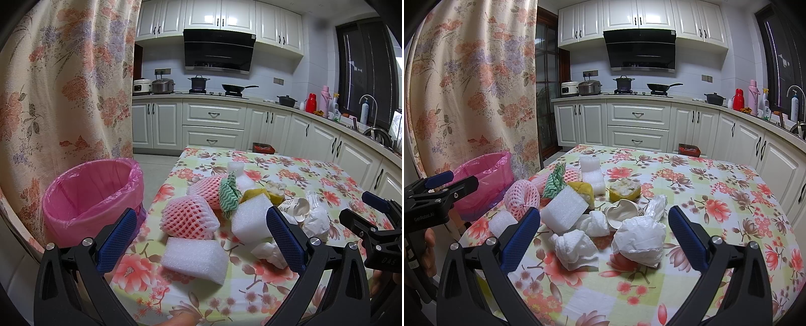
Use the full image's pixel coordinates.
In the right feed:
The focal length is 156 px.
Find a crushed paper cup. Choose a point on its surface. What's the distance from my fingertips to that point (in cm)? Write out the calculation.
Where the fingertips would meet: at (605, 207), depth ≈ 12.9 cm
Crushed paper cup: at (621, 213), depth ≈ 24.4 cm
Forward = object depth − fingertip depth = 24.4 − 12.9 = 11.5 cm
Right of the fingertips ≈ 2.7 cm
Down from the fingertips ≈ 4.2 cm
Straight-line distance = √(forward² + right² + down²) = √(11.5² + 2.7² + 4.2²) = 12.5 cm
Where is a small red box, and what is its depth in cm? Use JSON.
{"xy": [689, 150], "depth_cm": 144.4}
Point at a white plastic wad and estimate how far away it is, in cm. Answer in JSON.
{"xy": [640, 241], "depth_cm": 18.2}
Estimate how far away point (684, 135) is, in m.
1.545
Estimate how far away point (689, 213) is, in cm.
28.1
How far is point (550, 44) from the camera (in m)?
1.743
